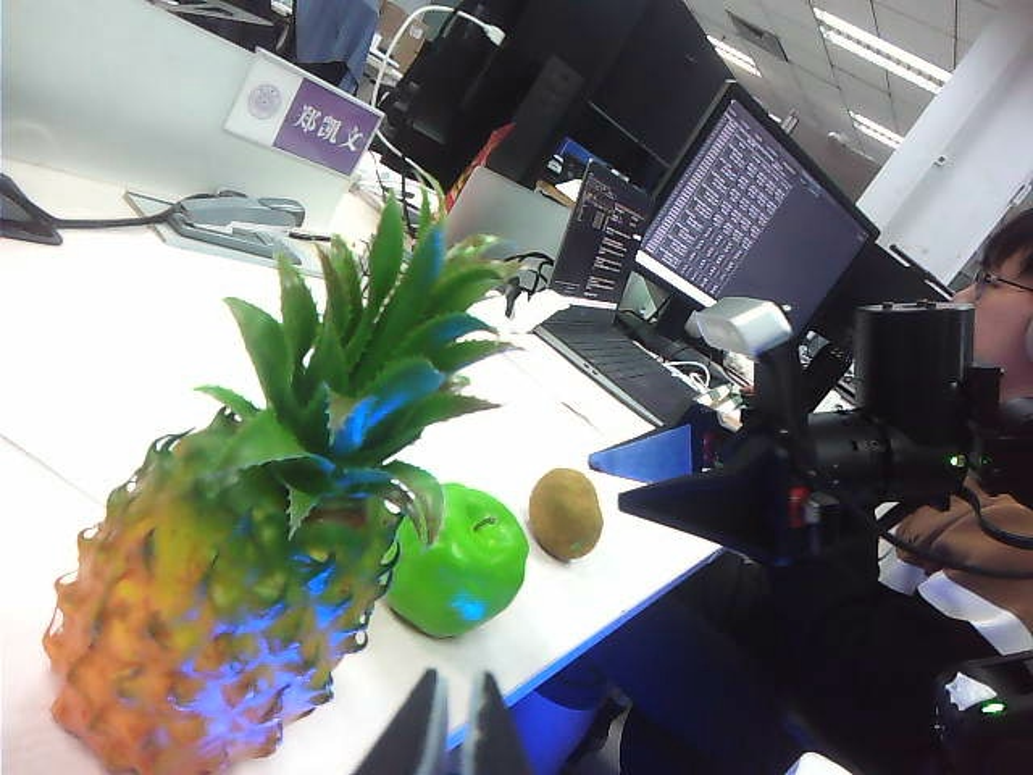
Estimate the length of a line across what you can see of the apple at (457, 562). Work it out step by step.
Physical span ≈ 8.2 cm
Edge pixels: (423, 631), (491, 496)
Span in pixels = √((491 − 423)² + (631 − 496)²) = 151 px
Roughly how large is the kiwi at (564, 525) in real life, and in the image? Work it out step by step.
Physical span ≈ 7.0 cm
Edge pixels: (564, 469), (564, 562)
Span in pixels = 562 − 469 = 93 px
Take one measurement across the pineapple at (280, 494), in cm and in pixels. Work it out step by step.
Physical span ≈ 8.2 cm
Edge pixels: (183, 433), (395, 566)
Span in pixels = √((395 − 183)² + (566 − 433)²) = 250 px
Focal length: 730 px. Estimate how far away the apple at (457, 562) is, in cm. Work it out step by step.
Depth = focal length × physical span ÷ span in pixels = 730 × 8.2 ÷ 151 = 39.6 cm
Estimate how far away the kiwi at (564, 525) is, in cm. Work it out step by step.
Depth = focal length × physical span ÷ span in pixels = 730 × 7.0 ÷ 93 = 54.9 cm
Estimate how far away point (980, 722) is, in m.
0.435
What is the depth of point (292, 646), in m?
0.231
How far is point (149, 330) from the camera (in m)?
0.507
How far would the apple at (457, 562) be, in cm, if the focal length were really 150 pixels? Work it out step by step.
Depth = focal length × physical span ÷ span in pixels = 150 × 8.2 ÷ 151 = 8.1 cm
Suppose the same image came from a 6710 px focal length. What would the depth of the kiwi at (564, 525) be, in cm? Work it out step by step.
Depth = focal length × physical span ÷ span in pixels = 6710 × 7.0 ÷ 93 = 505.1 cm
